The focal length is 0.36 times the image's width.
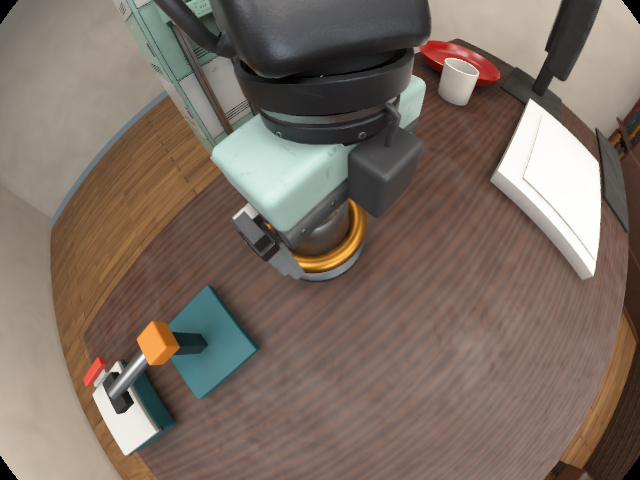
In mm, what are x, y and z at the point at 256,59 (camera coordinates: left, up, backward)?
(16, 44, -44)

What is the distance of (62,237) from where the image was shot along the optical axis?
1.50 m

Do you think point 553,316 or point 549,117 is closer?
point 553,316

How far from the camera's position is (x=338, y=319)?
0.29 m

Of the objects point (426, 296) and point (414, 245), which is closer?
point (426, 296)

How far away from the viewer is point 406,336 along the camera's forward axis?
0.27m

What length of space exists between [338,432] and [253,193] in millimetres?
315

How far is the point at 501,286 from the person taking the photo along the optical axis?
27.6cm

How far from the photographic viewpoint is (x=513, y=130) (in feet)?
1.27

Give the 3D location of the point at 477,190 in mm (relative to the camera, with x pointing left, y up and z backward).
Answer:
(-278, 87, -339)

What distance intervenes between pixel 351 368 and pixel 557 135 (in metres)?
0.72

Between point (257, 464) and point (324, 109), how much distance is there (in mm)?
409

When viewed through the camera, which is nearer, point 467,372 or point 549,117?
point 467,372

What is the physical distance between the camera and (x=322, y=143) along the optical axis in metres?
0.08

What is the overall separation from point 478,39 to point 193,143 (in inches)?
93.14

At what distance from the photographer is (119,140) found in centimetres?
191.0

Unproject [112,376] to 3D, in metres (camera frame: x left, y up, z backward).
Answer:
(0.270, -0.177, -0.177)

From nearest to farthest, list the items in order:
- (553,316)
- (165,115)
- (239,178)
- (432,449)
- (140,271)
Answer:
(239,178)
(432,449)
(553,316)
(140,271)
(165,115)

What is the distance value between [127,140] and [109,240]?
136.1 cm

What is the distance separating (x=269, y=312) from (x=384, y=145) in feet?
0.90

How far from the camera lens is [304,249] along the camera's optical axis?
0.838 feet

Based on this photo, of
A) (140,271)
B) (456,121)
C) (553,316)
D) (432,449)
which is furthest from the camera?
(456,121)

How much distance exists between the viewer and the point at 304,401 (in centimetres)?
25.5
